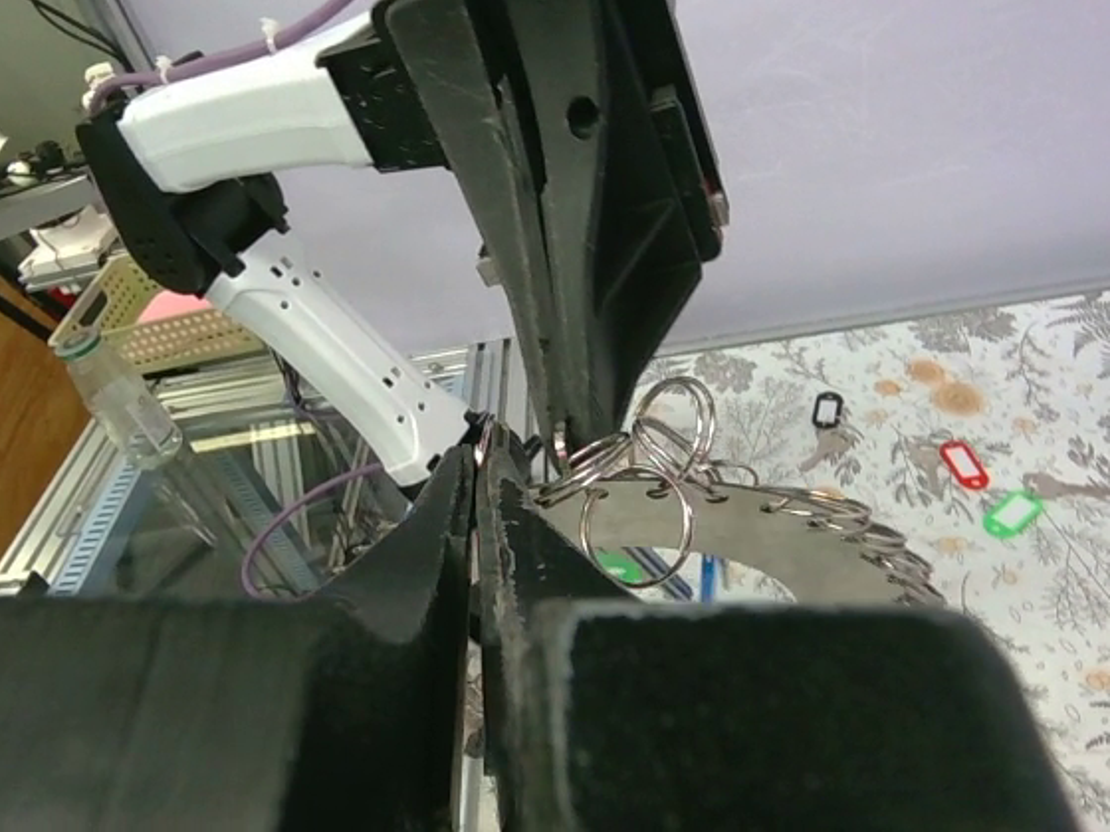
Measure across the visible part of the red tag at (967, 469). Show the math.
Physical size ≈ 4.4 cm
Edge pixels: (949, 442), (980, 489)
Size in pixels = √((980 − 949)² + (489 − 442)²) = 56 px
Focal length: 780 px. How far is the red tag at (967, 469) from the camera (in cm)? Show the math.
Distance = focal length × physical size / size in pixels = 780 × 4.4 / 56 = 61.3 cm
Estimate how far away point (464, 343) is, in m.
0.896
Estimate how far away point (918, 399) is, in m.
0.670
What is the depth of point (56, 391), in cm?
230.8
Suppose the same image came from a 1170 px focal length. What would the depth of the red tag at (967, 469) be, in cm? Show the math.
Distance = focal length × physical size / size in pixels = 1170 × 4.4 / 56 = 91.9 cm
